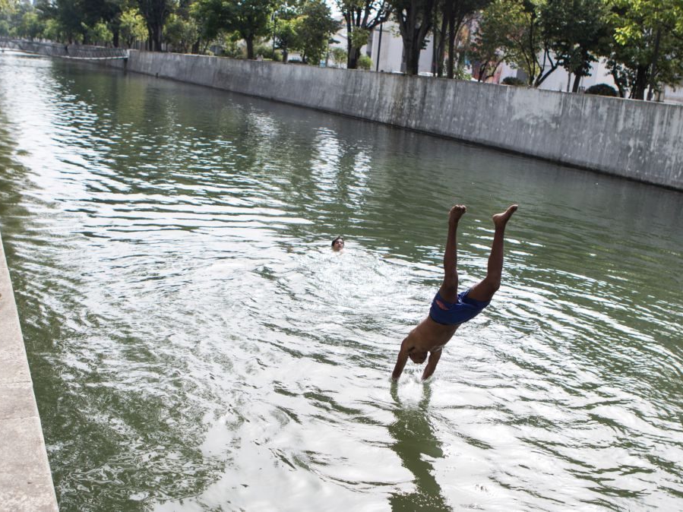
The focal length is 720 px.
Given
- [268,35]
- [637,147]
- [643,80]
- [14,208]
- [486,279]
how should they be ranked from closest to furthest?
[486,279], [14,208], [637,147], [643,80], [268,35]

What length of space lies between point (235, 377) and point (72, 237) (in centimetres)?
529

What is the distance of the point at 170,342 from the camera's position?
7717 mm

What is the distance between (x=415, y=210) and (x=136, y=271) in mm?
7033

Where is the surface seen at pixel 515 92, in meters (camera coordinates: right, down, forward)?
(6.78, -6.38, 28.11)

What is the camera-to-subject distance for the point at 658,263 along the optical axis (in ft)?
41.9

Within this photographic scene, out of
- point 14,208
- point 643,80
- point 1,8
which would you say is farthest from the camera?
point 1,8

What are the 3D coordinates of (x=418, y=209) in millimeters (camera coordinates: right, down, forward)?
(1639, -997, 15420)

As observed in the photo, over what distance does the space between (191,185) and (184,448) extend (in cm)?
1093

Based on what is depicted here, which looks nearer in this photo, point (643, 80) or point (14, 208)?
point (14, 208)

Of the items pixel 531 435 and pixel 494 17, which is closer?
pixel 531 435

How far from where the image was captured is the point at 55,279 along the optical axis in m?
9.23

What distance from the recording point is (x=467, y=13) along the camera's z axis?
131 feet

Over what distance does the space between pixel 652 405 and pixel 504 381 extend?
147 cm

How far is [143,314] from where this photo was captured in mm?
8379

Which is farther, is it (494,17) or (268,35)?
(268,35)

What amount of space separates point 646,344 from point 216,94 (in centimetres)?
4153

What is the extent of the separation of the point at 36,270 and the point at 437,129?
24.9 m

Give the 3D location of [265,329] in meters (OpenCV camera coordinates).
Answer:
(-0.87, 0.84, 8.29)

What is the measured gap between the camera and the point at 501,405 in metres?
7.04

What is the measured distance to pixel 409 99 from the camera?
3403 cm

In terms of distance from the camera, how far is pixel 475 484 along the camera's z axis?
18.9ft

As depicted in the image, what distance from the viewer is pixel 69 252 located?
10366 millimetres
